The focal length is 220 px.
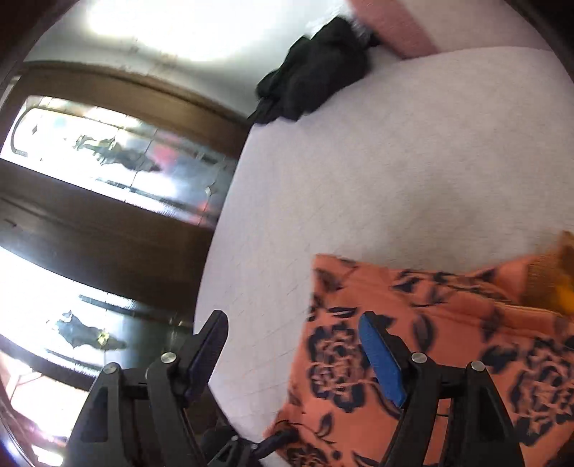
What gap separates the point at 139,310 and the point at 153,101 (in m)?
1.043

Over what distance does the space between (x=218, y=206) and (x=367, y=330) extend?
95.4cm

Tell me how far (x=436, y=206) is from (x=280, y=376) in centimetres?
22.5

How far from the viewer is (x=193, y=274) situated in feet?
3.129

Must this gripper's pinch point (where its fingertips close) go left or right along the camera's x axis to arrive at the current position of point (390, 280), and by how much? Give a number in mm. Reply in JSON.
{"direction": "right", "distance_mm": 73}

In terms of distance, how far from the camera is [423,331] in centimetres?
11.5

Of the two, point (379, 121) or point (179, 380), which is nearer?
point (179, 380)

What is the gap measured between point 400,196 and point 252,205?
0.984ft

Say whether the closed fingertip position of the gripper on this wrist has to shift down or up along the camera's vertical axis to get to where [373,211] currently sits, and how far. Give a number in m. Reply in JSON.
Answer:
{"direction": "up", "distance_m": 0.072}

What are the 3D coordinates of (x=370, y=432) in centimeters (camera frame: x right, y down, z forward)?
(5.9, 13.2, 11.3)

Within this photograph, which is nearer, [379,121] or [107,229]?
[379,121]

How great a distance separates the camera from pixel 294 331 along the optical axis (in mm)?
225

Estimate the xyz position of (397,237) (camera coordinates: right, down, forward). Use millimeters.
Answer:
(84, -11, 158)

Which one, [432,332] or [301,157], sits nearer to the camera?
[432,332]

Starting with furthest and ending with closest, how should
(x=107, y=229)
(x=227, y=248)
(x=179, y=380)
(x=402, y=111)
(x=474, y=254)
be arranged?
(x=107, y=229) > (x=227, y=248) > (x=402, y=111) > (x=474, y=254) > (x=179, y=380)

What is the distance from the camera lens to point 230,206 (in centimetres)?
53.4

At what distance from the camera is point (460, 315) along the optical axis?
0.098 m

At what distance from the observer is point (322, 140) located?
0.289 m

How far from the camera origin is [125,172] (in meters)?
0.706

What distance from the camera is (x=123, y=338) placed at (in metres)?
0.914

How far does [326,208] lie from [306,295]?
9.6 centimetres

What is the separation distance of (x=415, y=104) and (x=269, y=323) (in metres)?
0.309

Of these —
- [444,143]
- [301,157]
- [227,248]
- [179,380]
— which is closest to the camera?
[179,380]

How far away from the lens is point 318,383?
0.170m

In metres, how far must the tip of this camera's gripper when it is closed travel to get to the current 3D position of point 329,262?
0.083

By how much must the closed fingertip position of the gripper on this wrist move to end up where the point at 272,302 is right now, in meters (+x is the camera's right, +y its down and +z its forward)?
(-0.021, 0.026, 0.141)

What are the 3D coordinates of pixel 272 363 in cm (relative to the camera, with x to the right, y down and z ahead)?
(-2.0, 13.1, 23.6)
